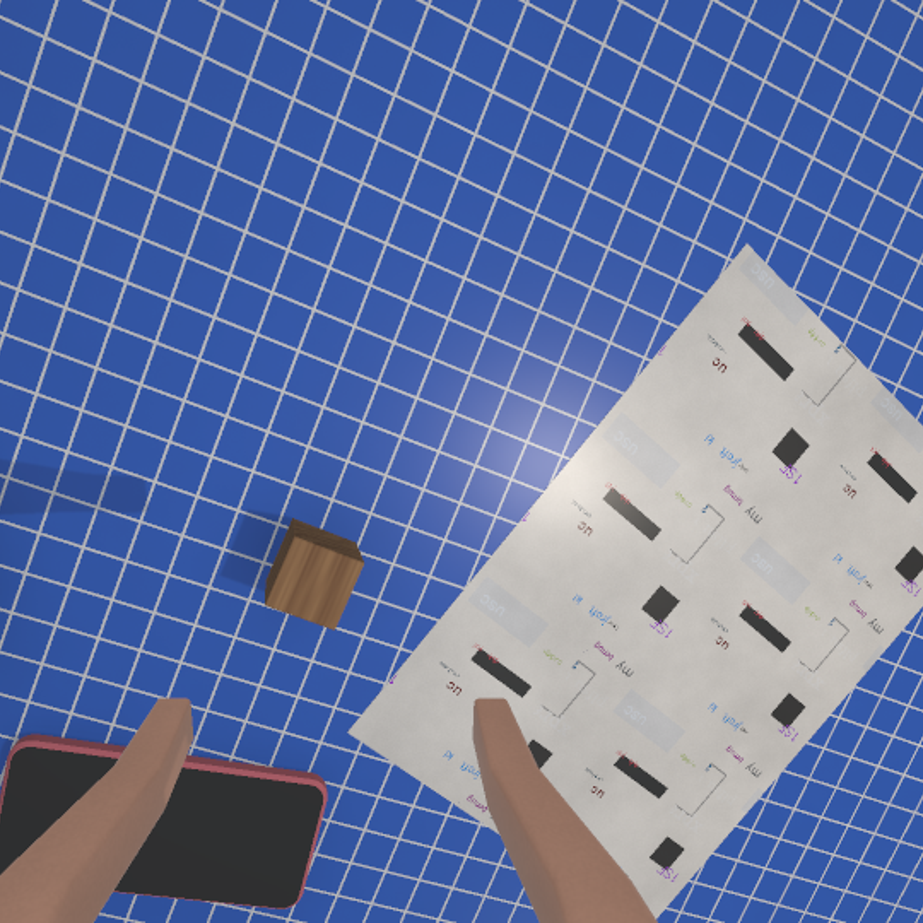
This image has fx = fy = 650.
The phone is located 20.2cm from the end effector's fingertips.
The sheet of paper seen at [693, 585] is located 24.5cm from the end effector's fingertips.
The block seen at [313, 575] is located 11.7cm from the end effector's fingertips.
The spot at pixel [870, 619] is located 33.6cm from the end effector's fingertips.
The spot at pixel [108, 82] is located 25.2cm from the end effector's fingertips.
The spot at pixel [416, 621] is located 16.2cm from the end effector's fingertips.
